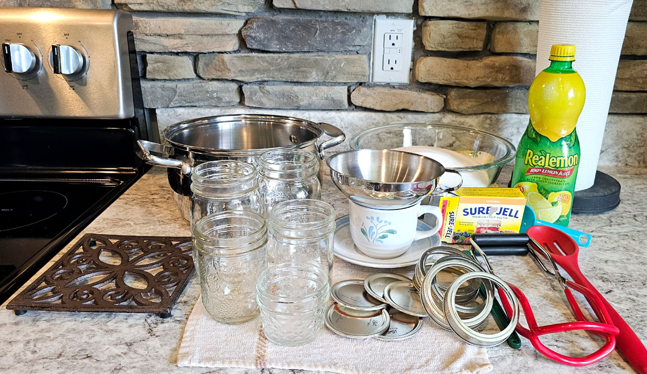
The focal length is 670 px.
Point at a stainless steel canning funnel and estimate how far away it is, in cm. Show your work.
Position in the image: (385, 176)
Edges: (330, 172), (459, 183)
Span in pixels = √((459 - 330)² + (183 - 172)²) = 129 px
Real span ≈ 16.2 cm
Distance = focal length · real span / span in pixels = 670 · 16.2 / 129 = 84.1 cm
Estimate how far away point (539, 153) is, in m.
0.90
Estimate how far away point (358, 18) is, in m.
1.05
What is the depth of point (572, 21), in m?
0.90
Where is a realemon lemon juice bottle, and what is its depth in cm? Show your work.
Position in the image: (552, 138)
Edges: (543, 220), (561, 44)
Span in pixels = √((561 - 543)² + (220 - 44)²) = 177 px
Real span ≈ 23.5 cm
Distance = focal length · real span / span in pixels = 670 · 23.5 / 177 = 89.0 cm
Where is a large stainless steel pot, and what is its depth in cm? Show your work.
Position in the image: (230, 143)
Edges: (145, 161), (337, 128)
Span in pixels = √((337 - 145)² + (161 - 128)²) = 195 px
Real span ≈ 28.1 cm
Distance = focal length · real span / span in pixels = 670 · 28.1 / 195 = 96.5 cm
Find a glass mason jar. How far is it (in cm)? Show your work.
Position in the image: (230, 263)
Edges: (229, 323), (230, 210)
Span in pixels = √((230 - 229)² + (323 - 210)²) = 113 px
Real span ≈ 12.2 cm
Distance = focal length · real span / span in pixels = 670 · 12.2 / 113 = 72.3 cm
